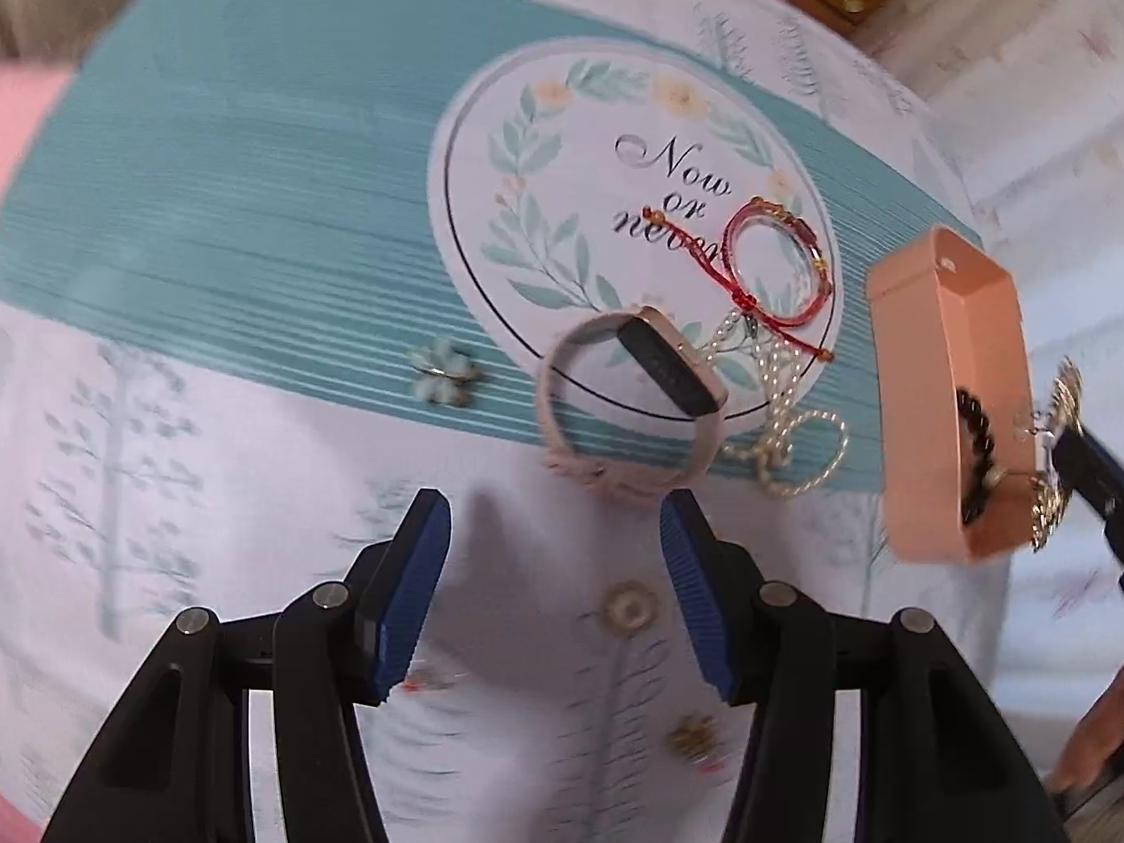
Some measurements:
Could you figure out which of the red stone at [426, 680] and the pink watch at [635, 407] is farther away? The pink watch.
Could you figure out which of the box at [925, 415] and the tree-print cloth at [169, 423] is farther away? The box.
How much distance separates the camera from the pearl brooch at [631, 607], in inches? 6 inches.
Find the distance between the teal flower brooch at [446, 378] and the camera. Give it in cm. 16 centimeters.
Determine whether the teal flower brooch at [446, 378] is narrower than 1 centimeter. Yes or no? No.
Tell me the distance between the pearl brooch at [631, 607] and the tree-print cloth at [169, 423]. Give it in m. 0.17 meters.
